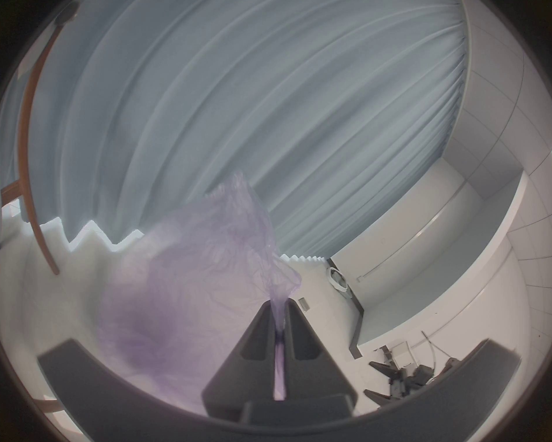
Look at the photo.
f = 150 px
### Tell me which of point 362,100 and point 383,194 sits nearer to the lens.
point 362,100

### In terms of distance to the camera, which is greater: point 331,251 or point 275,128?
point 331,251

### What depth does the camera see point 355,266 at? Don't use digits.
two hundred ten centimetres

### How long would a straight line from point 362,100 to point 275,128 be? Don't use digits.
forty-three centimetres

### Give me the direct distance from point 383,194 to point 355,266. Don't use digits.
one hundred twenty-three centimetres

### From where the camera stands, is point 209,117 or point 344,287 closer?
point 209,117

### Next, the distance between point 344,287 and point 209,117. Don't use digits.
two hundred twenty-seven centimetres

